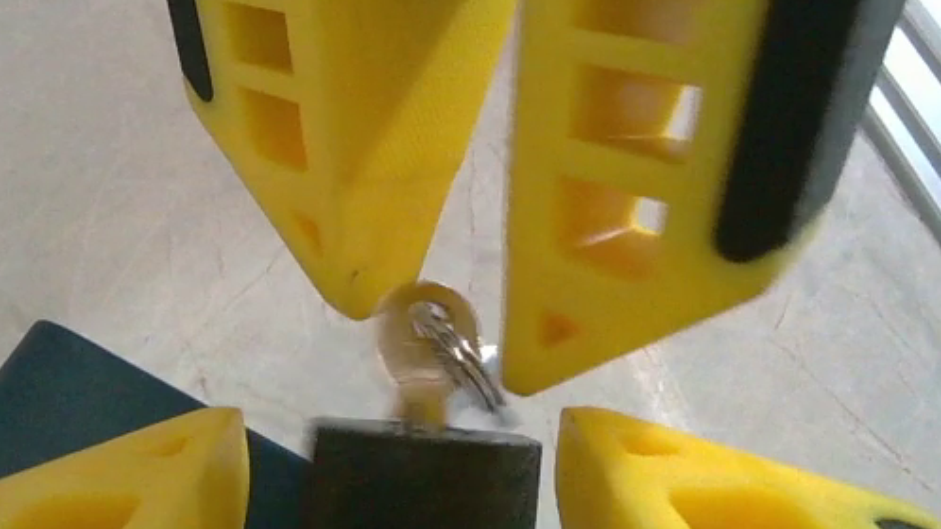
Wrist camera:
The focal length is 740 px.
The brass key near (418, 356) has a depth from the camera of ten centimetres.
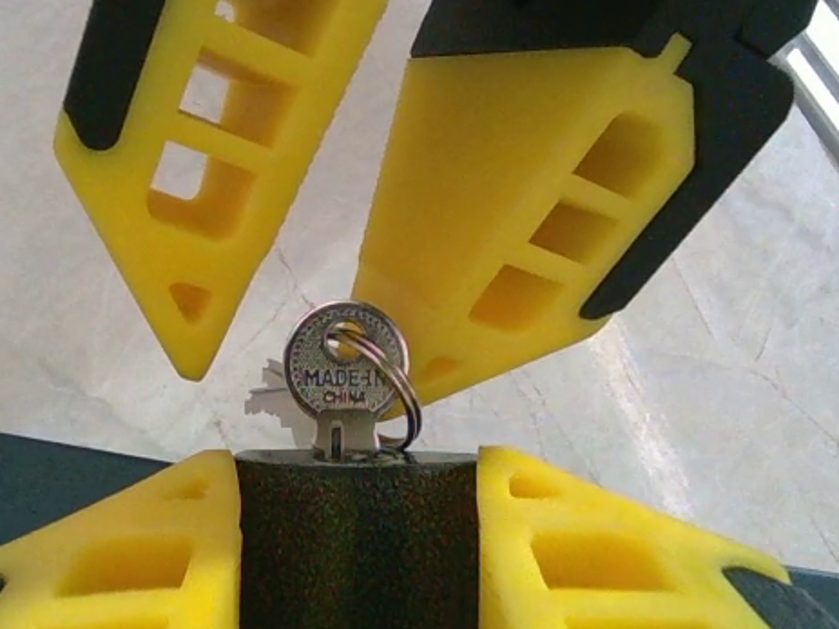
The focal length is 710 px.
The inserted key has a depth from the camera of nine centimetres.
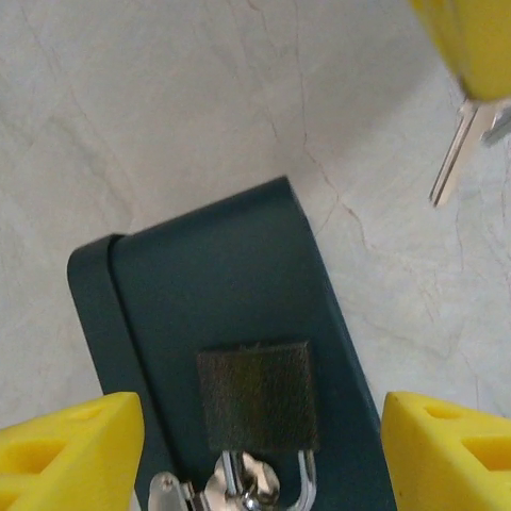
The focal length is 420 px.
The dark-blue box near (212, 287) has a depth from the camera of thirteen centimetres.
